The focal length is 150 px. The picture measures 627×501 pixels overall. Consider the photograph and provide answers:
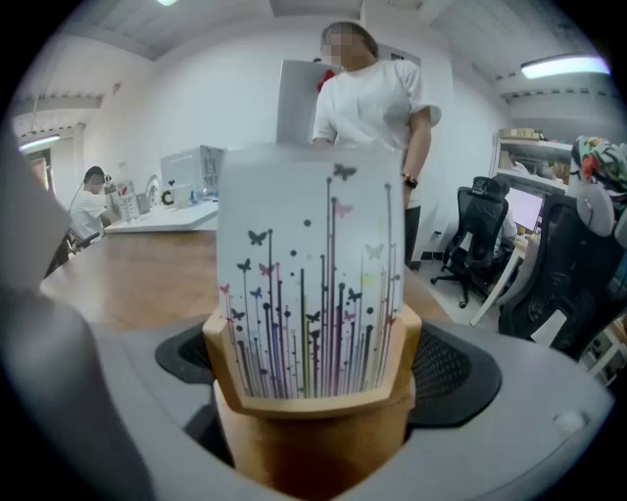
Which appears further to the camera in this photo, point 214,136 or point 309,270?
point 214,136

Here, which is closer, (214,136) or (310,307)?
(310,307)

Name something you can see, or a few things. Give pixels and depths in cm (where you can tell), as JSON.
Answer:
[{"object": "wooden card holder", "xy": [312, 404]}, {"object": "white card", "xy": [310, 283], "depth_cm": 7.6}]

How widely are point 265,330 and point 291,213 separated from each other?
2.60 inches

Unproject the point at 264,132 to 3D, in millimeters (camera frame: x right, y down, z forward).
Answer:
(-456, -1017, 1085)

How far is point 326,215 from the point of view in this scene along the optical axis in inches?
2.97

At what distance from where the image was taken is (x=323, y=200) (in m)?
0.08

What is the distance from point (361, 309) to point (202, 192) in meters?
0.81

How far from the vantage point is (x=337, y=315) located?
0.08 m

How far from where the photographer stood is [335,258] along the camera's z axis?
7.6cm

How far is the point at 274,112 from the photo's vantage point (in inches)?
39.53

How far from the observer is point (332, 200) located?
0.248 feet

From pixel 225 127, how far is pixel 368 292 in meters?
1.74

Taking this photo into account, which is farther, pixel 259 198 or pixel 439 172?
pixel 439 172

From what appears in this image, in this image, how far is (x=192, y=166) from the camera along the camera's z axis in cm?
53.8

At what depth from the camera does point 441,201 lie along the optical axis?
1.26 metres

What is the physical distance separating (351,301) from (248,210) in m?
0.07

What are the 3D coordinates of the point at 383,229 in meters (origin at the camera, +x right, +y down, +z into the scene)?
(0.037, -0.009, 0.076)
